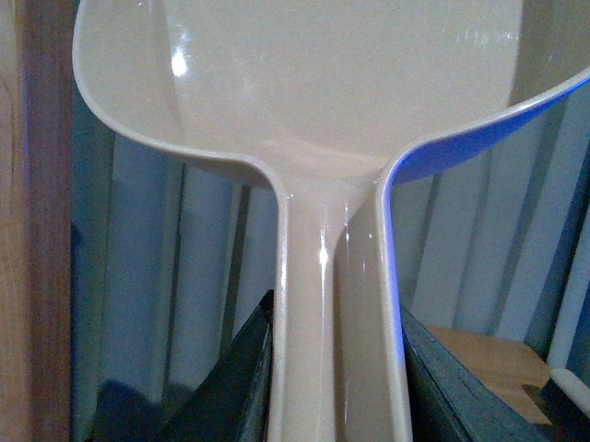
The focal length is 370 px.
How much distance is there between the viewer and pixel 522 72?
0.521ft

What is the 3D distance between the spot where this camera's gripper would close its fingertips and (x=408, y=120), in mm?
106

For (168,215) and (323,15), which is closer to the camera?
(323,15)

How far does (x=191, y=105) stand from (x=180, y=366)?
731 millimetres

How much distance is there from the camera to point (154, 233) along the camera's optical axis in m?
0.772

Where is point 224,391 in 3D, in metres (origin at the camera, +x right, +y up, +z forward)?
(-0.013, -0.030, 0.067)

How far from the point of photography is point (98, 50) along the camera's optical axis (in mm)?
160

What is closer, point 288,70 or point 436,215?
point 288,70

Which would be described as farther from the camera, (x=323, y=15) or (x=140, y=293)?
(x=140, y=293)

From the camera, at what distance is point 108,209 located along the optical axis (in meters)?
0.751

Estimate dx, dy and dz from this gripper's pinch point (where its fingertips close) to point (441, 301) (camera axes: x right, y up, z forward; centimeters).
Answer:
(30.5, -14.0, 68.3)

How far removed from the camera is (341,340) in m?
0.090

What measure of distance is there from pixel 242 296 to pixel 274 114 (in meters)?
0.595

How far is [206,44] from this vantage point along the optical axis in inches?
7.79

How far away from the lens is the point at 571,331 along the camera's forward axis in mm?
715

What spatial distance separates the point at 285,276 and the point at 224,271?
2.324 feet

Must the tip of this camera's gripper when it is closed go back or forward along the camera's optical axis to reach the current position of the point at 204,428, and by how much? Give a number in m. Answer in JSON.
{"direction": "back", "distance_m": 0.041}

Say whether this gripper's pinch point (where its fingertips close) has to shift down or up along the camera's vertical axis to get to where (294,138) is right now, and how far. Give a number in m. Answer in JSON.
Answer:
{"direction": "up", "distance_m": 0.064}

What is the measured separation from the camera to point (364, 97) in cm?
17.6

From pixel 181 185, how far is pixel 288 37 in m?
0.633

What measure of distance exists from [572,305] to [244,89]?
0.797m

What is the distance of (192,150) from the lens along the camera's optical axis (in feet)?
0.327

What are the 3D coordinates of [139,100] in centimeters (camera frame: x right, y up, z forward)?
(-7.4, 6.0, 17.4)

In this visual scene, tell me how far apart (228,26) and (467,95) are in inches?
5.06

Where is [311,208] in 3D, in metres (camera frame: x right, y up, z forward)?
(0.005, 0.005, 0.105)
